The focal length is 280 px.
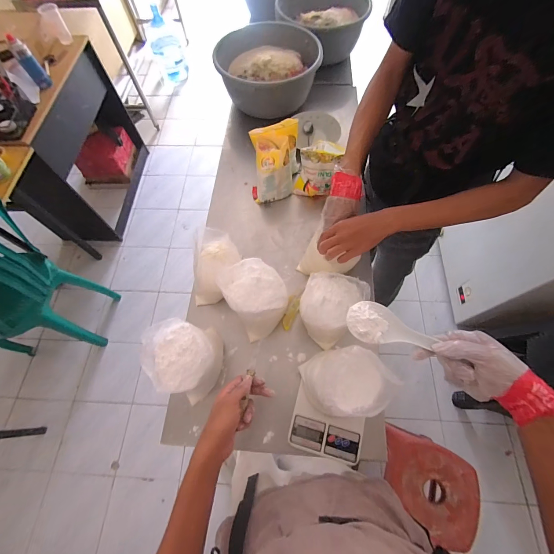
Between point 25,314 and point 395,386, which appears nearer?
point 25,314

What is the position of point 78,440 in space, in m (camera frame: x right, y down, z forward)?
(-0.959, 0.789, 1.356)

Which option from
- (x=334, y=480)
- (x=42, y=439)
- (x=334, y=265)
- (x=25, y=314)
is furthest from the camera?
(x=42, y=439)

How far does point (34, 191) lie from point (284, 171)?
1.29m

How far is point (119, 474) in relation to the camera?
1295 mm

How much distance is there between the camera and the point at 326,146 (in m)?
0.80

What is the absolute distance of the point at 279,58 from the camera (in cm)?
98.7

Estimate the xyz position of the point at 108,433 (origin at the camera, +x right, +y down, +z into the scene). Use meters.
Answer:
(-0.810, 0.753, 1.355)

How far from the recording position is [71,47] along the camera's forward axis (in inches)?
57.23

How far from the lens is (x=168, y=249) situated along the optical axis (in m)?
1.81

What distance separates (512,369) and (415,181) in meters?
0.46

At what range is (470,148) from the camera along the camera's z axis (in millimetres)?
532

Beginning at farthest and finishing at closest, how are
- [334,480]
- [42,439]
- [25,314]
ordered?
[42,439]
[25,314]
[334,480]

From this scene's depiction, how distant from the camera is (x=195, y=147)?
6.983ft

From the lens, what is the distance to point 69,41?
1.46 meters

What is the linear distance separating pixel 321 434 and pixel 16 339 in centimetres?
167.2

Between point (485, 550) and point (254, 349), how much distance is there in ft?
4.36

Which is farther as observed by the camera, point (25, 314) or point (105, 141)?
point (105, 141)

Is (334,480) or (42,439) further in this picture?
(42,439)

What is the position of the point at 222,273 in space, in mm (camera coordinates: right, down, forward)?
(-119, -7, 614)

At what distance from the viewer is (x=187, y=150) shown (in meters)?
2.14

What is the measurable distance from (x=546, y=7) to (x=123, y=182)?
2.13m

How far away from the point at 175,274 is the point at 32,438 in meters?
1.05
